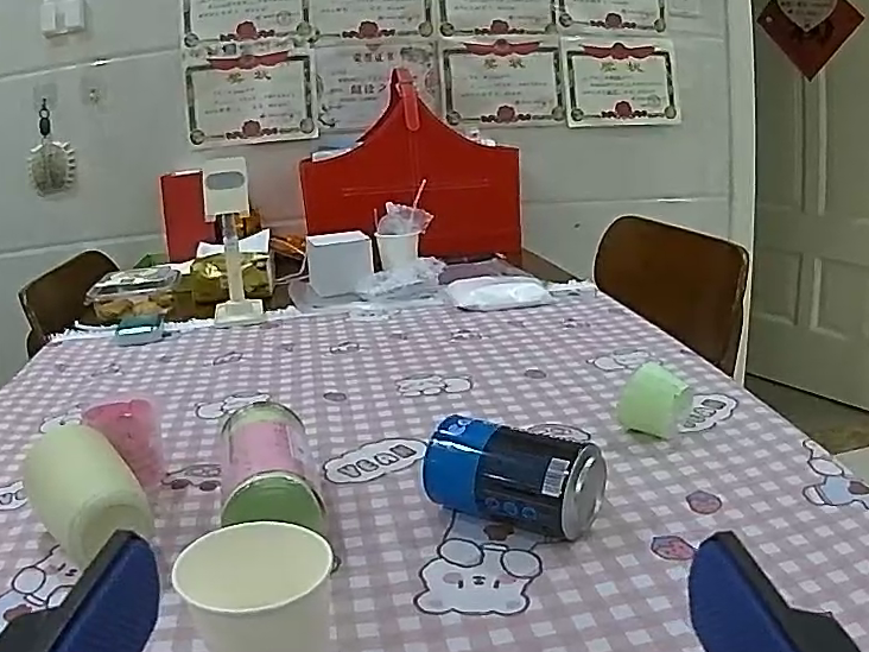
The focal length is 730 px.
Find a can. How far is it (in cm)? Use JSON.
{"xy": [532, 481], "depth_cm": 45.0}
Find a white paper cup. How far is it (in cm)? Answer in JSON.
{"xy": [255, 583], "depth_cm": 34.0}
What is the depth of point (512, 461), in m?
0.461
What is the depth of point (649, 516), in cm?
48.5
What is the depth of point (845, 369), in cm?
227.9
